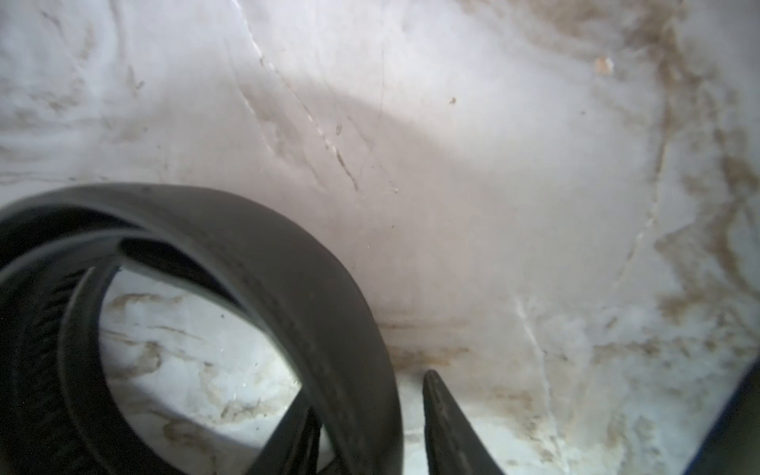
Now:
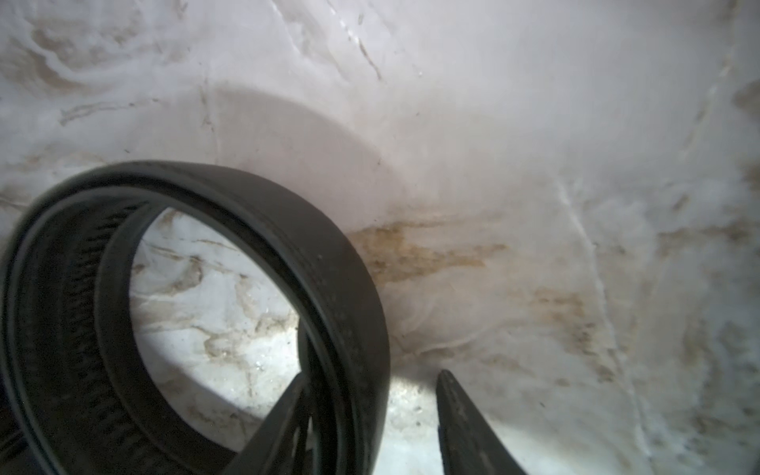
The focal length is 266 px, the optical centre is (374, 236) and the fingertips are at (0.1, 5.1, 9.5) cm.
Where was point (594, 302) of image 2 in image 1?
[541, 398]
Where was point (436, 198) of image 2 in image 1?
[408, 303]
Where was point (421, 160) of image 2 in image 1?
[395, 268]
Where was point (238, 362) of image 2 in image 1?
[201, 446]
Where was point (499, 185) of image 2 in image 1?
[465, 296]
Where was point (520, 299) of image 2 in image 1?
[479, 394]
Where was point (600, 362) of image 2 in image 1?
[543, 447]
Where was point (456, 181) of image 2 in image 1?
[427, 290]
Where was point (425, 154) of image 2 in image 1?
[398, 264]
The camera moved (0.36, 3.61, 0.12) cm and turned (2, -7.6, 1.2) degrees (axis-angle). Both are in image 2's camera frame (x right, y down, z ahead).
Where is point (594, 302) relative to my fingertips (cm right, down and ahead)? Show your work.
In image 1: (541, 398)
Lens distortion: small
Corrected for the turn = (541, 398) rotated by (-2, 7.6, -1.2) degrees = (604, 424)
Disparity in y = 424 - 302 = 122 px
Pixels from centre = 424 - 236 = 188 px
Depth = (focal length × move down - pixels from centre × move ahead) / disparity = (266 × 3.61 - 188 × 0.12) / 122 = (960.26 - 22.56) / 122 = 937.7 / 122 = 7.7 cm
Right of the camera = (x - centre x) × depth / focal length = (594 - 374) × 7.7 / 266 = 6.4 cm
Down from the camera = (y - centre y) × depth / focal length = (302 - 236) × 7.7 / 266 = 1.9 cm
Offset = (right, down, depth) - fingertips = (6.4, 1.9, 7.7) - (0.1, 5.1, 9.5) = (6.3, -3.2, -1.8) cm
Between the fingers? no
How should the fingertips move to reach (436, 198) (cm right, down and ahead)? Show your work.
In image 1: (408, 303)
Lens distortion: small
Corrected for the turn = (408, 303) rotated by (-2, 7.6, -1.2) degrees = (447, 314)
Disparity in y = 314 - 198 = 116 px
Pixels from centre = 314 - 236 = 78 px
Depth = (focal length × move down - pixels from centre × move ahead) / disparity = (266 × 3.61 - 78 × 0.12) / 116 = (960.26 - 9.36) / 116 = 950.9 / 116 = 8.2 cm
Right of the camera = (x - centre x) × depth / focal length = (436 - 374) × 8.2 / 266 = 1.9 cm
Down from the camera = (y - centre y) × depth / focal length = (198 - 236) × 8.2 / 266 = -1.2 cm
Offset = (right, down, depth) - fingertips = (1.9, -1.2, 8.2) - (0.1, 5.1, 9.5) = (1.8, -6.3, -1.3) cm
Between the fingers? no
